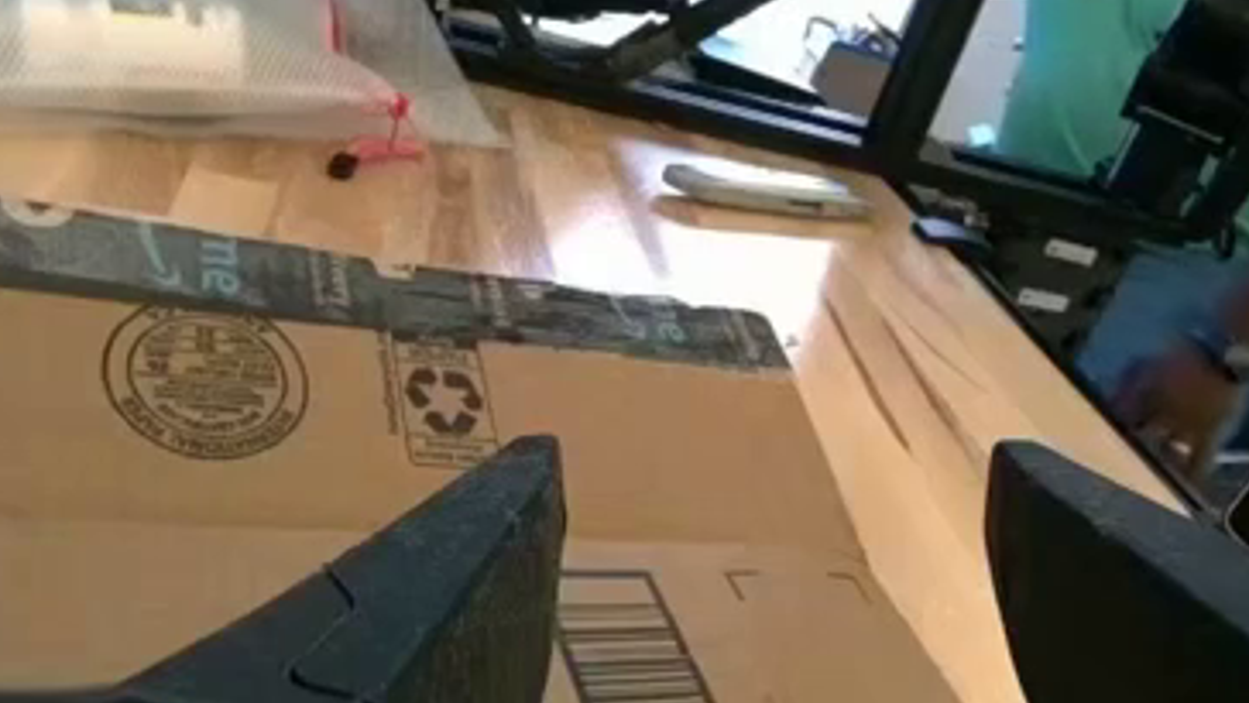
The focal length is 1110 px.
Input: If the fingers spread to 100 millimetres, is the round seal narrow enough for them? Write 1 for yes and 0 for no.
Output: 1
Input: Which way sideways should the round seal move so that it sits halfway across the photo horizontally?
Output: right
